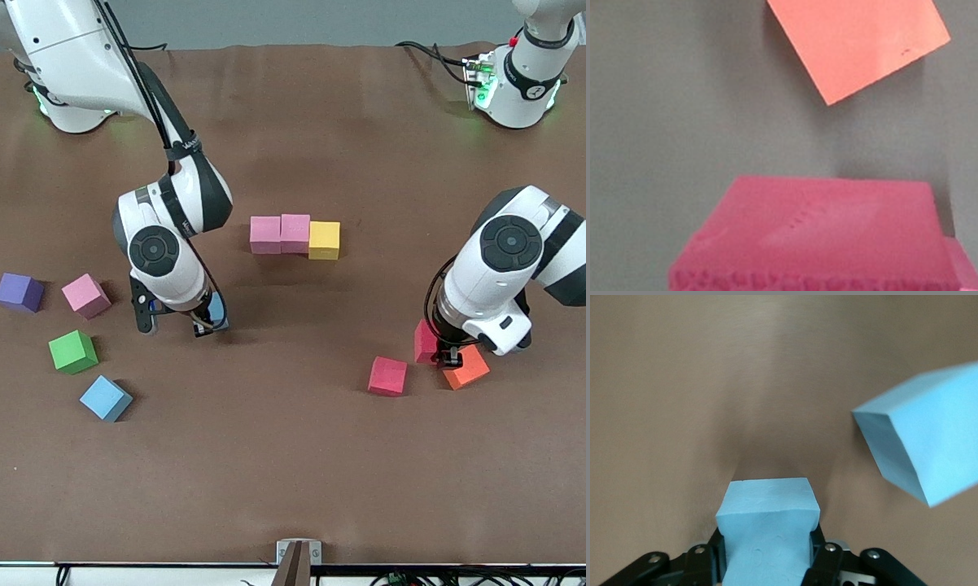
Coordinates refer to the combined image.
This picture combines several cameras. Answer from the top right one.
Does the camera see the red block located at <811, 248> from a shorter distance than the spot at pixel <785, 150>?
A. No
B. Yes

B

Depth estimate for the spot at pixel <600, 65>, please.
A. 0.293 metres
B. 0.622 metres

A

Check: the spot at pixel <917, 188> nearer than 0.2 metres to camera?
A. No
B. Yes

B

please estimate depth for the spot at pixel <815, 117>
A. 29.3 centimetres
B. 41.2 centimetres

A

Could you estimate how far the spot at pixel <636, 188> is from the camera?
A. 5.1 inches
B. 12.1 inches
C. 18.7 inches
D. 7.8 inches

B

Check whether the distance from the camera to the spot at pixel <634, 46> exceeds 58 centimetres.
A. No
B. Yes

A

